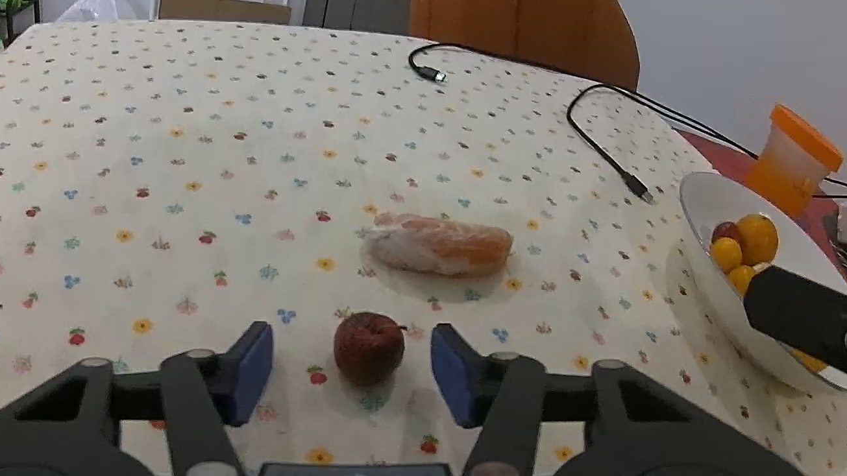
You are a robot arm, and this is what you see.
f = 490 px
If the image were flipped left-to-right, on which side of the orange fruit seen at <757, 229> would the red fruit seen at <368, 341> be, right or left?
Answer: right
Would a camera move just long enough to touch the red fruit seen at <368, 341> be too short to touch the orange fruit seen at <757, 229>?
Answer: yes
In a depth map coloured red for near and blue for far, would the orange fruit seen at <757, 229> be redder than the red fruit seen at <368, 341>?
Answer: no
